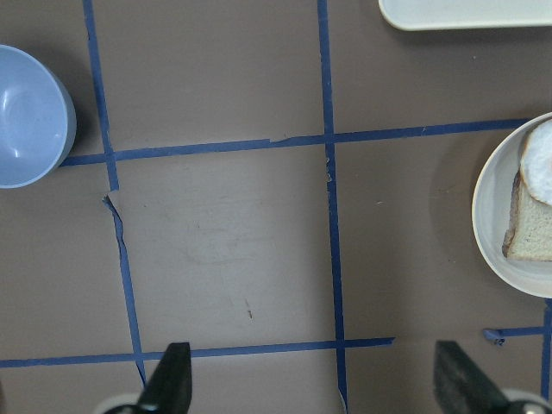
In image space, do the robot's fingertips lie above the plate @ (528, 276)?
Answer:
No.
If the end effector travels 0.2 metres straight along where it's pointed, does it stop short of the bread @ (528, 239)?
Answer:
Yes.
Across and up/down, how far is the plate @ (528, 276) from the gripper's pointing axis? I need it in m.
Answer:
0.261 metres right and 0.049 metres down.
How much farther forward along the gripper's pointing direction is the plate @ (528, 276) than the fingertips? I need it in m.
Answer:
0.279 metres.
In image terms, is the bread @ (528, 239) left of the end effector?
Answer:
No.
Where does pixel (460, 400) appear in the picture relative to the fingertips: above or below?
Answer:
Below.
